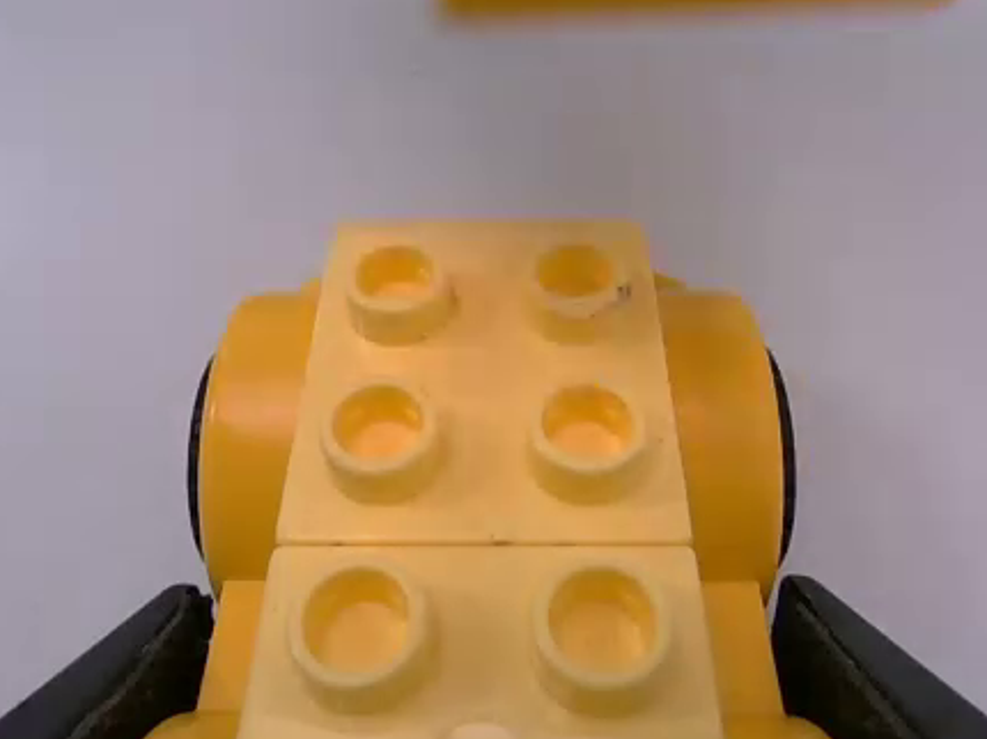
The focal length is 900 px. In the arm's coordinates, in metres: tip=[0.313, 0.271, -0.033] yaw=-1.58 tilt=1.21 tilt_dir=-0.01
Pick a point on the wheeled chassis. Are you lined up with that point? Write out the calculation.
Wheeled chassis: pixel (487, 492)
Going straight down, the gripper lands at: (493, 636)
Gap right in the image: about 0.000 m
Gap up in the image: about -0.002 m
Image right, in the arm's axes = (cos(yaw), sin(yaw)) = (cos(-1.58), sin(-1.58)) = (-0.009, -1.000)
Image up, in the arm's axes = (-sin(yaw), cos(yaw)) = (1.000, -0.009)
Move = gap right * image right + gap up * image up = 0.000 * (-0.009, -1.000) + (-0.002) * (1.000, -0.009) = (-0.002, 0.000) m
Target = tip + move = (0.313, 0.271) + (-0.002, 0.000) = (0.311, 0.271) m
Length of the move = sqrt((-0.002)^2 + 0.000^2) = 0.002 m
Lined up (within 0.02 m)? 0.002 < 0.02, so yes
